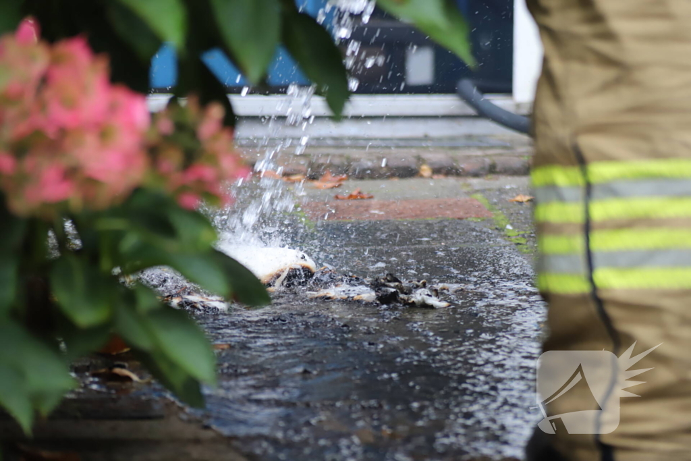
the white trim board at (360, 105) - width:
6.8 cm.
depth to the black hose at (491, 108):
355.0 cm.
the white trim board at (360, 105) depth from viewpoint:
392.4 cm.
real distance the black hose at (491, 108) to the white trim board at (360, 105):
55.7 cm.
